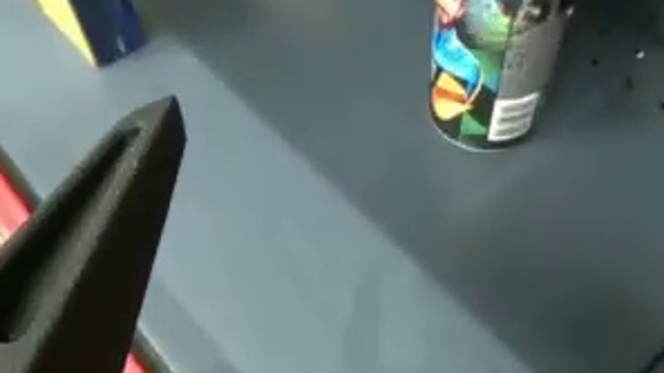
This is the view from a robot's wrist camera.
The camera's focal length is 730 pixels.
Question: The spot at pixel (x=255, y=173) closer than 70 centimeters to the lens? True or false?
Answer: true

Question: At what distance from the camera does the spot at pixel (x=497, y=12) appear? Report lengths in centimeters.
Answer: about 32.5 centimeters

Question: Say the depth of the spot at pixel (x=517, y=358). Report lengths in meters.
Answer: about 0.340 meters

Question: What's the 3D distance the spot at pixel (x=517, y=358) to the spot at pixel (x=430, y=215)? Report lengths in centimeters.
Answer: about 8.9 centimeters

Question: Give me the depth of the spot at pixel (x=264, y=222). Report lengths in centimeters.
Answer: about 39.7 centimeters

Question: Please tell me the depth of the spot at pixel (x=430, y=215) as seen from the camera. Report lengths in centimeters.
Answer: about 39.0 centimeters

